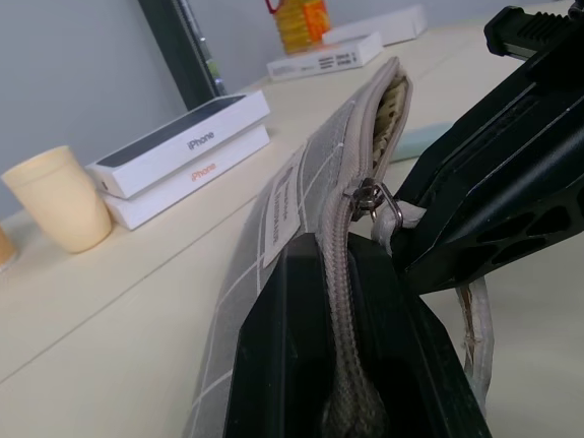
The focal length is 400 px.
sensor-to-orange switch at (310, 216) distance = not in the image
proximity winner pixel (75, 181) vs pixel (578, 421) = pixel (578, 421)
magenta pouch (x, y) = not in view
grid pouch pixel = (300, 189)
